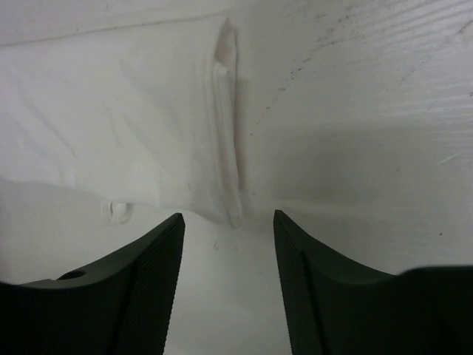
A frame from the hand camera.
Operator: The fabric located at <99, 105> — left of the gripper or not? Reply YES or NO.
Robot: YES
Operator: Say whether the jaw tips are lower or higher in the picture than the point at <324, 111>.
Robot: lower
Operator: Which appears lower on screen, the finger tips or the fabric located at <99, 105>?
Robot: the finger tips
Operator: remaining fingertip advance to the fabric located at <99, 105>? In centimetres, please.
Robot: about 10 centimetres
